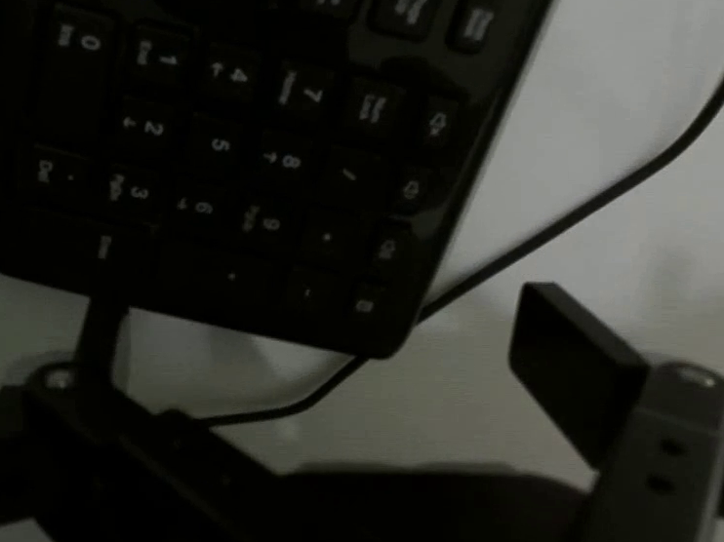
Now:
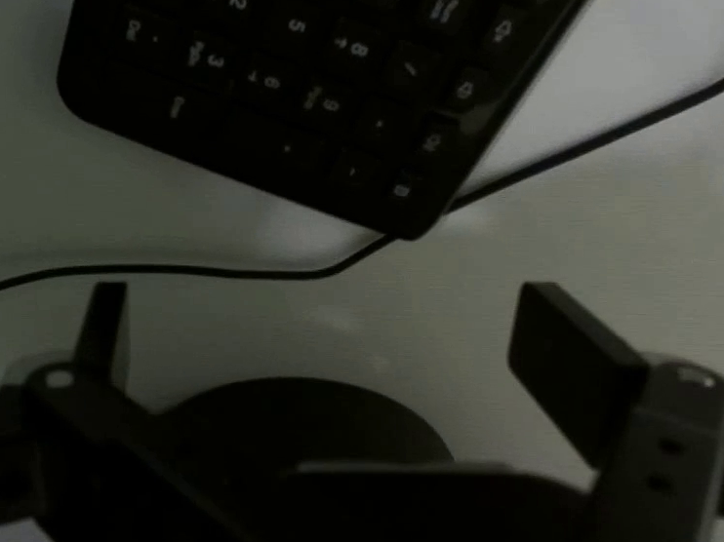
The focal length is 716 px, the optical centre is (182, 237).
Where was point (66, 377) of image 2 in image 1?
on the gripper
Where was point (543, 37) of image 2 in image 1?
[481, 125]
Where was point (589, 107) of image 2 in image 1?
[542, 193]
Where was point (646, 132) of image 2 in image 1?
[606, 210]
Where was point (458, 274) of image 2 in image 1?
[442, 389]
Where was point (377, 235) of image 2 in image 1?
[346, 358]
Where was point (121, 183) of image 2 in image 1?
[57, 338]
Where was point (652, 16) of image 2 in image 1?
[585, 92]
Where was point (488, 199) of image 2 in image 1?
[458, 302]
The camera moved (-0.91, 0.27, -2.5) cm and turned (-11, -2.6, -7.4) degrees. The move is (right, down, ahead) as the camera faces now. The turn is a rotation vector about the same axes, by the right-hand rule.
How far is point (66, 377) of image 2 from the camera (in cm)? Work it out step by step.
Match in image 1: it moves with the camera, so can't triangulate
Depth by eye ≈ 11.6 cm
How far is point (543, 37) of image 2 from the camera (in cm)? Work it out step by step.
Match in image 1: (481, 125)
Lens distortion: small
Corrected for the turn = (481, 125) rotated by (11, 2.6, 7.4) degrees = (557, 20)
Disparity in y = 20 - 37 = -17 px
Pixels from centre = 20 - 237 = -217 px
Depth = (focal length * move down - pixels from centre * move ahead) / disparity = (716 * 0.27 - (-217) * (-2.5)) / (-17) = (193.32 - 542.5) / (-17) = -349.18 / (-17) = 20.5 cm
